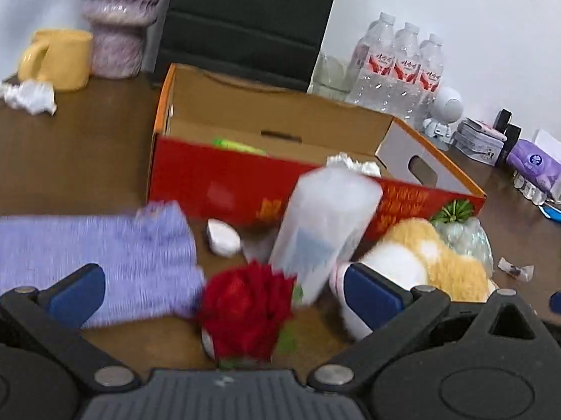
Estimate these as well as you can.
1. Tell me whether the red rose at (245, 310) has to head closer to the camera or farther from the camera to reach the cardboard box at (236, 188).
farther
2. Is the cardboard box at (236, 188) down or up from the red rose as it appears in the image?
up
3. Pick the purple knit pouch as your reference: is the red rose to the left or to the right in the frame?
right
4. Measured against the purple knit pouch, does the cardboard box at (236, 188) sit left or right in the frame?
right
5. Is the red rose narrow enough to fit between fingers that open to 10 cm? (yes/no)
yes
